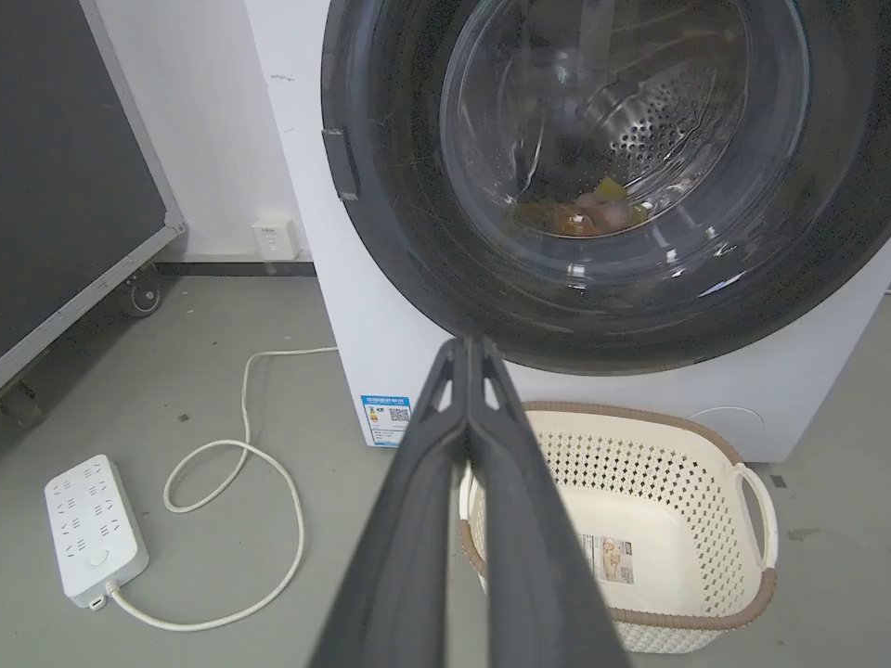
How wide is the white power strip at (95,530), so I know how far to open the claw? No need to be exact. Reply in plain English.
About 0.11m across.
